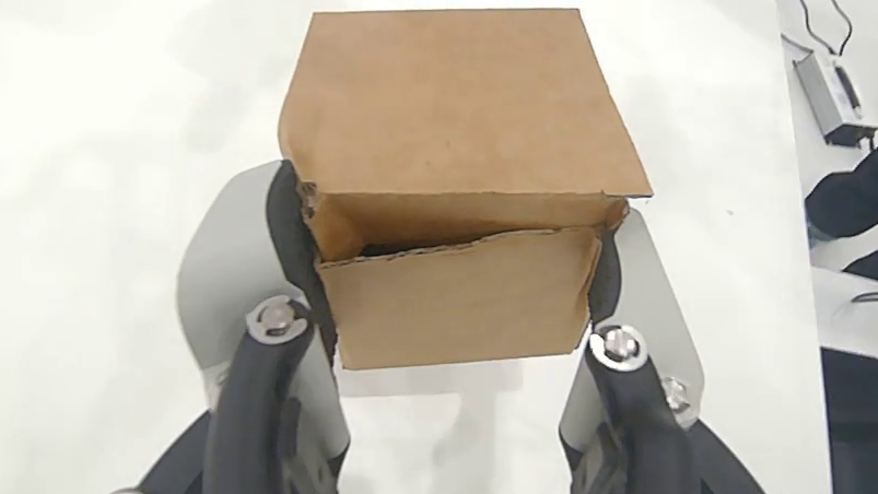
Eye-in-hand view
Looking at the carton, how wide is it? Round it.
3 inches
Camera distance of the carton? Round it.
5 inches
